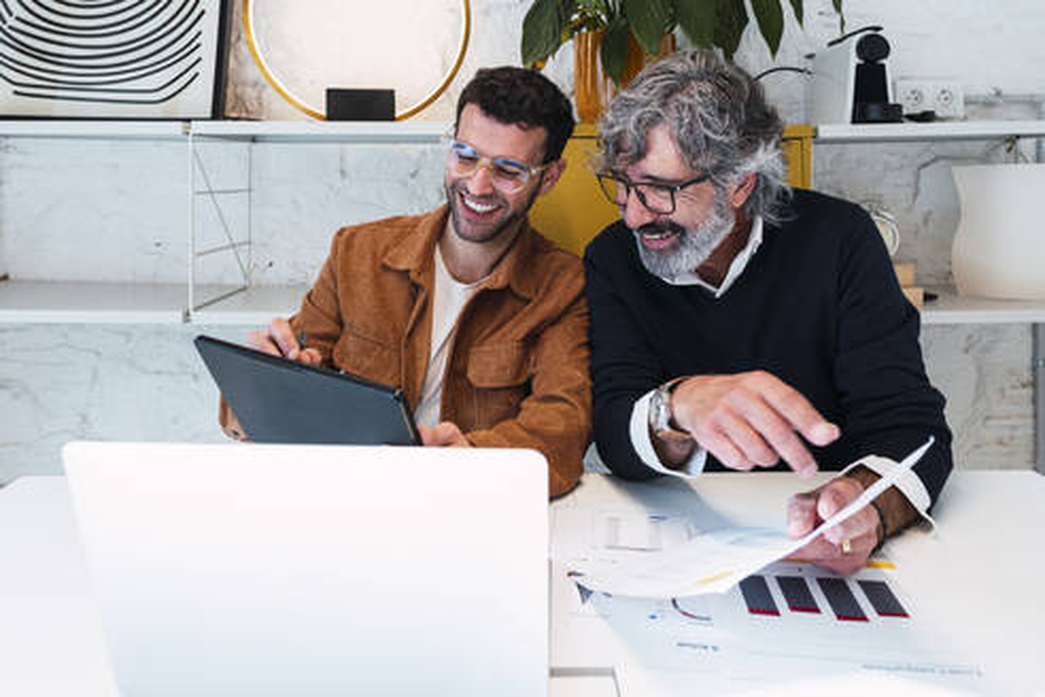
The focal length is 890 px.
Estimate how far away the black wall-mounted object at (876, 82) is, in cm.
195.6
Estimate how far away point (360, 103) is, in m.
2.014
